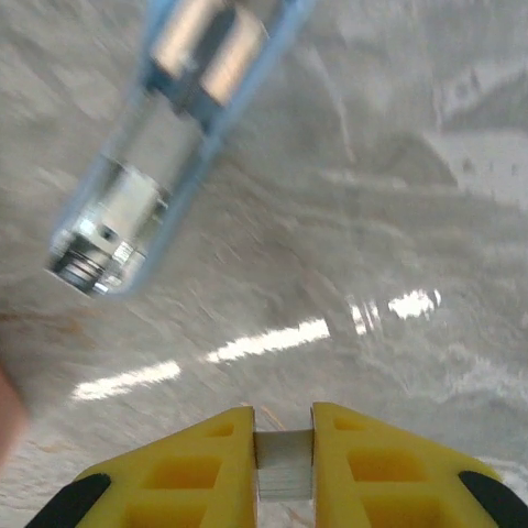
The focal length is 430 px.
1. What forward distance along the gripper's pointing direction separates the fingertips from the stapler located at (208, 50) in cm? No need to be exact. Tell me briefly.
Around 4 cm forward.
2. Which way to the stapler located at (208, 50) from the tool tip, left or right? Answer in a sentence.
The answer is left.
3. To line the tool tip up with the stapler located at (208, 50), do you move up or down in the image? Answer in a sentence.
Nudge it up.
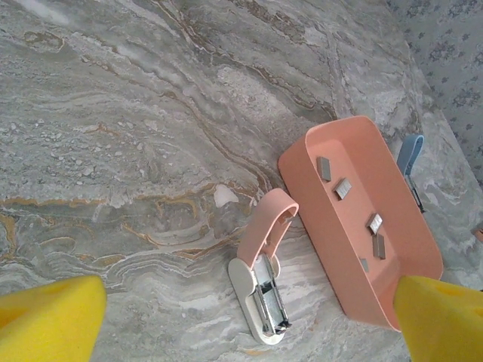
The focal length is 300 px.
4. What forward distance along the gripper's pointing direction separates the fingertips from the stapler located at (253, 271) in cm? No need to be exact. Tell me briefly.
Around 8 cm forward.
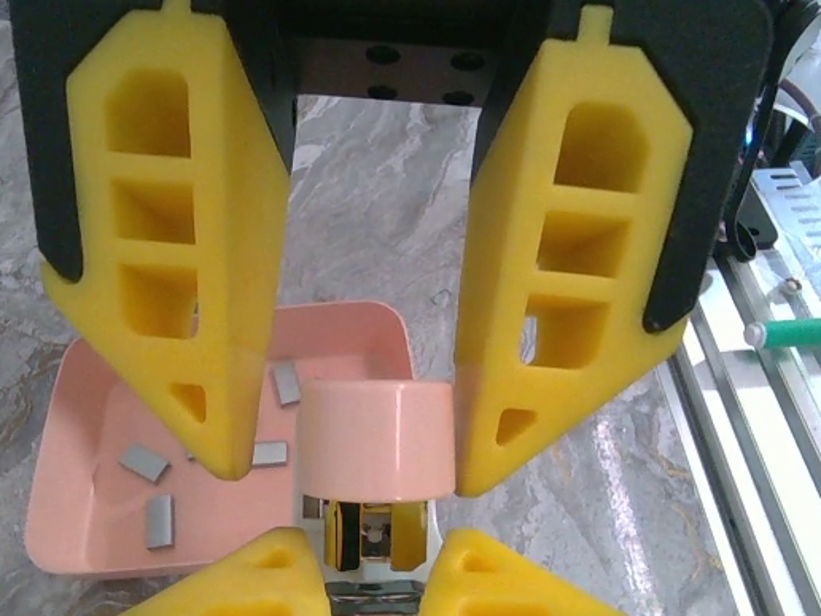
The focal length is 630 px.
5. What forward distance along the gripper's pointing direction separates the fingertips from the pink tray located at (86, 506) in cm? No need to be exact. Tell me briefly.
Around 18 cm forward.
